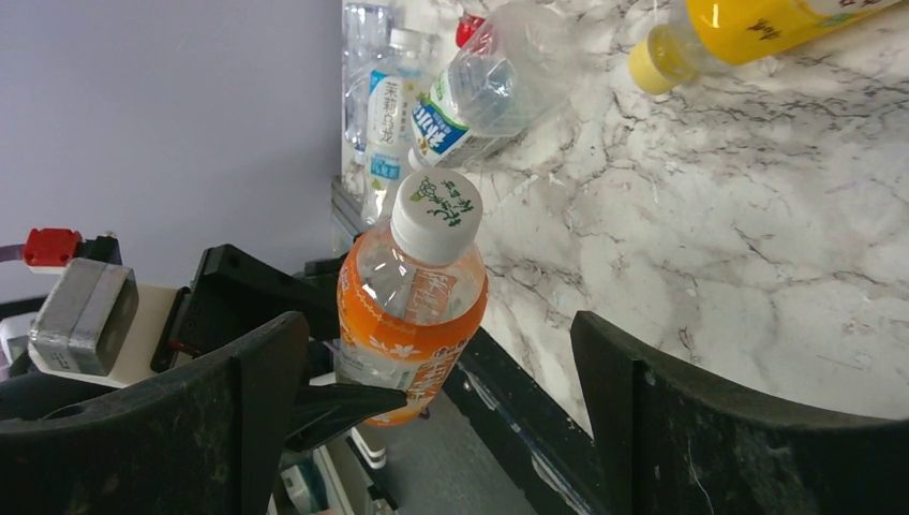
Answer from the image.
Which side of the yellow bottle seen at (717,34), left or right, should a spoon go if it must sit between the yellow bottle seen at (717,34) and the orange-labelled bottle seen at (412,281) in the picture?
left
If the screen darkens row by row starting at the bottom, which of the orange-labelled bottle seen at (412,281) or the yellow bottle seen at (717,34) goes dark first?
the orange-labelled bottle
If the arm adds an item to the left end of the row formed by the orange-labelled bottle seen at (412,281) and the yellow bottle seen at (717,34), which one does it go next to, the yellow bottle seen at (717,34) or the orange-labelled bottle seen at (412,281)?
the orange-labelled bottle
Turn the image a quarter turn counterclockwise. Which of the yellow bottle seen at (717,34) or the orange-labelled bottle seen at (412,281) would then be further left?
the yellow bottle
